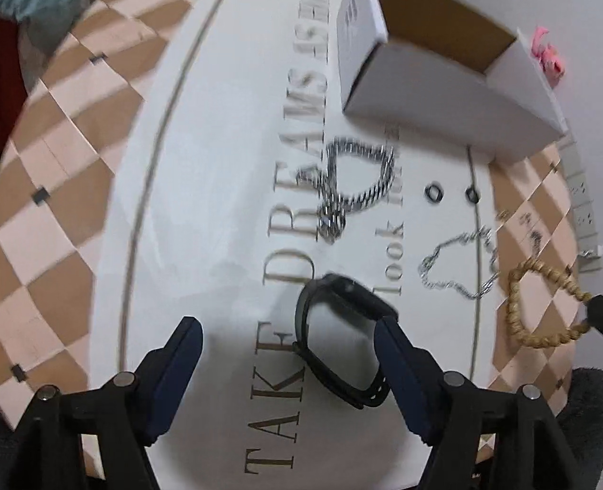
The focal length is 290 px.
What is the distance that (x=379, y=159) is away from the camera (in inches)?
7.19

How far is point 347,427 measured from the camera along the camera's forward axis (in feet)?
0.48

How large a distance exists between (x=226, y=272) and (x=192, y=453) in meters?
0.11

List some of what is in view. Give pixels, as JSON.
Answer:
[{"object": "black watch band", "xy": [344, 341]}]

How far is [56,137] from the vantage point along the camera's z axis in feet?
0.46

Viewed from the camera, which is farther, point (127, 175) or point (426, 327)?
point (426, 327)

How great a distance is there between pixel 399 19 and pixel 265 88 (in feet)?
0.51

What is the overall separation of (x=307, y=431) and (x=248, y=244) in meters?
0.11

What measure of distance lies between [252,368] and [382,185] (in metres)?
0.13

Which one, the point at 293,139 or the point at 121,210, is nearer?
the point at 121,210

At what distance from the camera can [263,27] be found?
0.19 metres

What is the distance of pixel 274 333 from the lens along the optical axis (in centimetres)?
14.9

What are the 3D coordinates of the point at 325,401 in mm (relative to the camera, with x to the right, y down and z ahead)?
(14, 88, 147)

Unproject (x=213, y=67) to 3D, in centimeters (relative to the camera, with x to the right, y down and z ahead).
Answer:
(-6.1, -12.6, 17.2)

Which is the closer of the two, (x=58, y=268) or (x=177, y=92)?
(x=58, y=268)

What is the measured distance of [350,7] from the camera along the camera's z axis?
0.520ft

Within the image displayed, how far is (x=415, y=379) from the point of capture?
79 millimetres

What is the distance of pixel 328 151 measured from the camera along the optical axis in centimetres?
17.6
